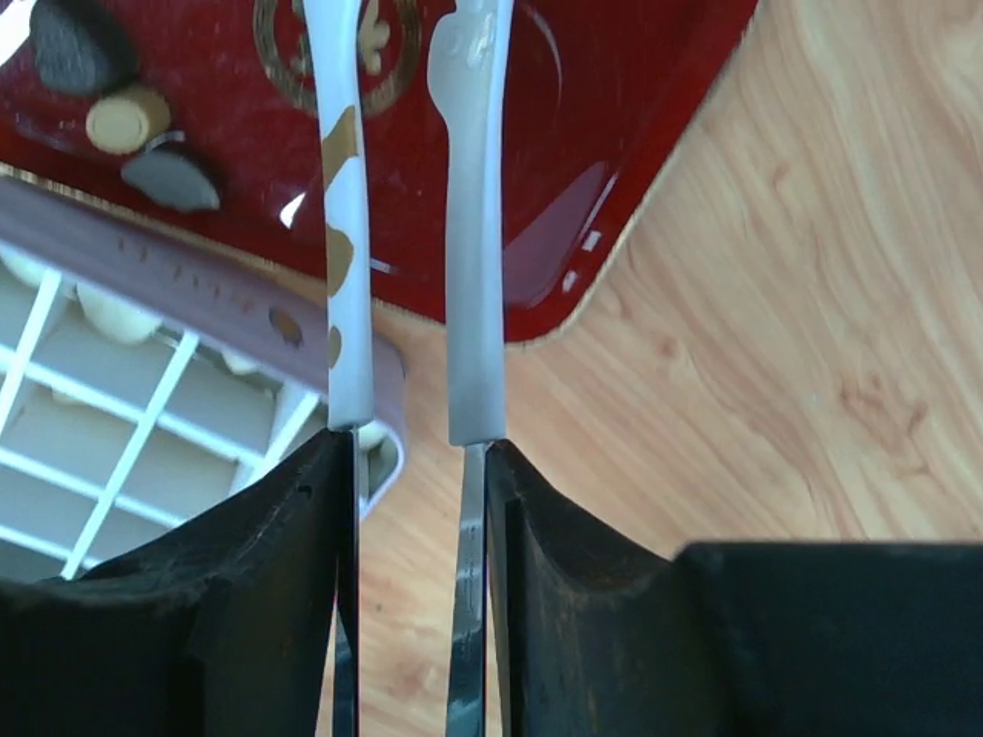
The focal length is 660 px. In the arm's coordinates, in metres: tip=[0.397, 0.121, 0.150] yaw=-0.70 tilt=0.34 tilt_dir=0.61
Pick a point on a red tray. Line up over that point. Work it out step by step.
Red tray: pixel (616, 65)
Spot straight below the gripper: (398, 239)
Offset right in the image ≈ 0.078 m
Offset up in the image ≈ 0.062 m
Image right, in the arm's axes = (cos(yaw), sin(yaw)) = (cos(-0.70), sin(-0.70)) = (0.765, -0.644)
Image up, in the arm's axes = (-sin(yaw), cos(yaw)) = (0.644, 0.765)
Move = offset right × image right + offset up × image up = 0.078 × (0.765, -0.644) + 0.062 × (0.644, 0.765) = (0.100, -0.003) m
Goal = tip + move = (0.397, 0.121) + (0.100, -0.003) = (0.497, 0.118) m
Distance to move = √(0.100² + (-0.003)²) = 0.100 m
Lined up before the move (within 0.02 m)? 0.100 ≥ 0.02, so no
